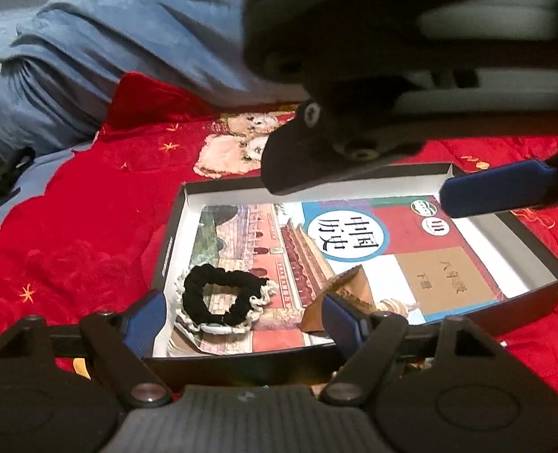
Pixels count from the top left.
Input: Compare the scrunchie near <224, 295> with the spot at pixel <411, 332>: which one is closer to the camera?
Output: spot at pixel <411, 332>
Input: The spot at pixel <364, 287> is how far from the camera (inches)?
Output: 8.2
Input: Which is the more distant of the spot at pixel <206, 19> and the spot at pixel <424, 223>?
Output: spot at pixel <206, 19>
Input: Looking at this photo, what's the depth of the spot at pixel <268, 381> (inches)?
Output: 7.2
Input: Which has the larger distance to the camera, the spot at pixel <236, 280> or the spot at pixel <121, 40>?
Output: spot at pixel <121, 40>
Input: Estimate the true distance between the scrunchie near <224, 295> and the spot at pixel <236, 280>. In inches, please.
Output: 0.7
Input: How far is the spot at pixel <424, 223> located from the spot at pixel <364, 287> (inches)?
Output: 6.1
